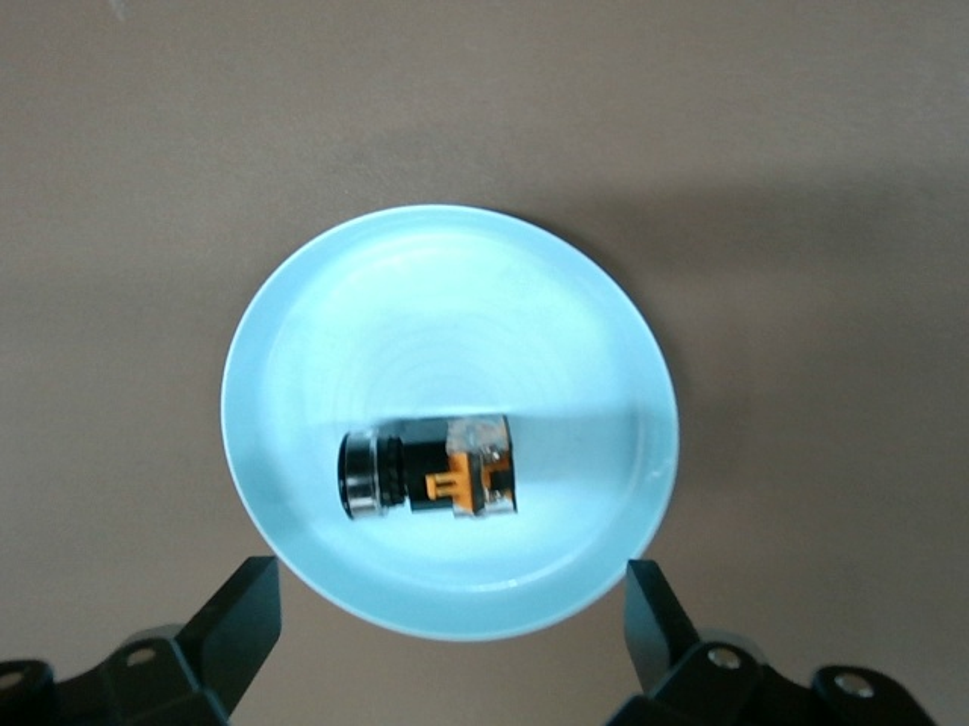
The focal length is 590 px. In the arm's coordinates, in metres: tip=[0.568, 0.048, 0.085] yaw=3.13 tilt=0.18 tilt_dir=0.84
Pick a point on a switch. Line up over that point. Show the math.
Switch: pixel (430, 469)
Spot straight below the gripper: (478, 506)
Error right in the image: about -0.017 m
Error up in the image: about 0.013 m
Image right, in the arm's axes = (cos(yaw), sin(yaw)) = (cos(3.13), sin(3.13)) = (-1.000, 0.012)
Image up, in the arm's axes = (-sin(yaw), cos(yaw)) = (-0.012, -1.000)
Move = error right * image right + error up * image up = -0.017 * (-1.000, 0.012) + 0.013 * (-0.012, -1.000) = (0.017, -0.013) m
New position = tip + move = (0.568, 0.048) + (0.017, -0.013) = (0.585, 0.035) m
Length of the move = sqrt(0.017^2 + (-0.013)^2) = 0.021 m
Already lined up (within 0.02 m)? 0.021 >= 0.02, so no
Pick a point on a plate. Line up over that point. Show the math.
Plate: pixel (456, 303)
Spot straight below the gripper: (478, 506)
Error right in the image: about -0.011 m
Error up in the image: about 0.071 m
Image right, in the arm's axes = (cos(yaw), sin(yaw)) = (cos(3.13), sin(3.13)) = (-1.000, 0.012)
Image up, in the arm's axes = (-sin(yaw), cos(yaw)) = (-0.012, -1.000)
Move = error right * image right + error up * image up = -0.011 * (-1.000, 0.012) + 0.071 * (-0.012, -1.000) = (0.010, -0.071) m
New position = tip + move = (0.568, 0.048) + (0.010, -0.071) = (0.578, -0.023) m
Length of the move = sqrt(0.010^2 + (-0.071)^2) = 0.072 m
Already lined up (within 0.02 m)? 0.072 >= 0.02, so no
